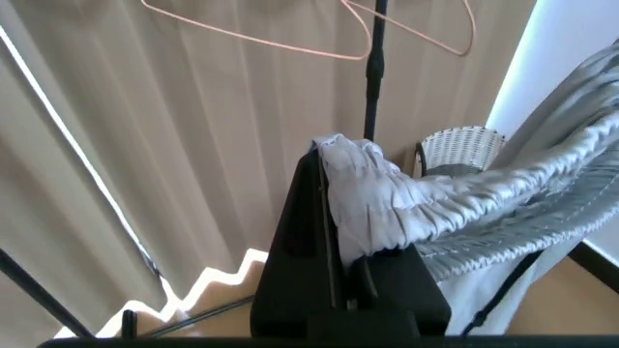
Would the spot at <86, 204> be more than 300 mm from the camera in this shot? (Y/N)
Y

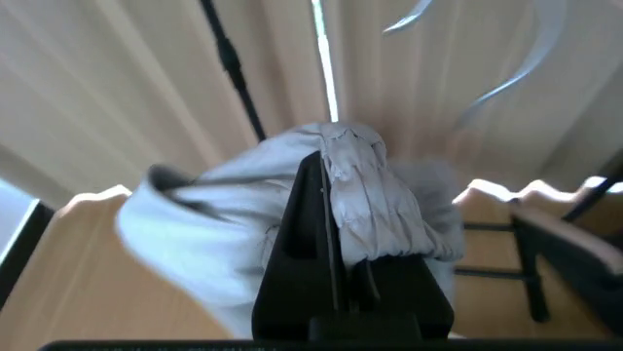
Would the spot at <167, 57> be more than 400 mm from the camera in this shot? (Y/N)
Y

